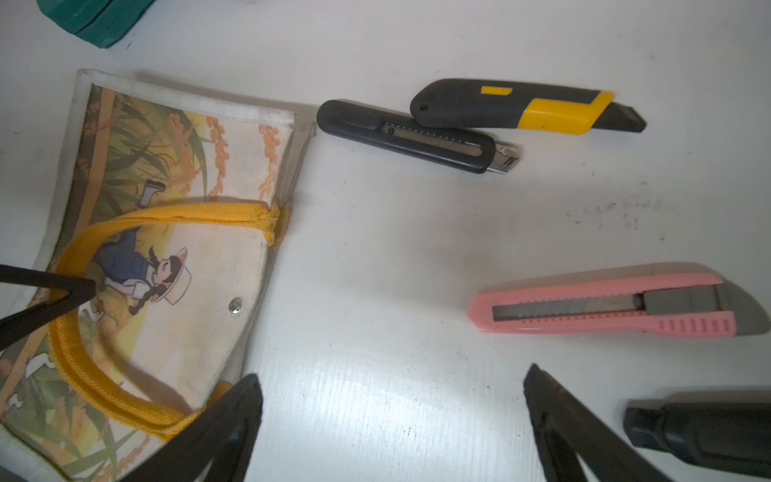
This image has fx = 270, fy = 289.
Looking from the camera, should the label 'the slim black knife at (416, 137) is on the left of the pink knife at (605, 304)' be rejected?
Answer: no
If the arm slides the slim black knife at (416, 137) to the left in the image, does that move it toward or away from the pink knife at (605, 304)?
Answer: away from
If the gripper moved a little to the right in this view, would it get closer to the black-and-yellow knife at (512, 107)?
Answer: yes
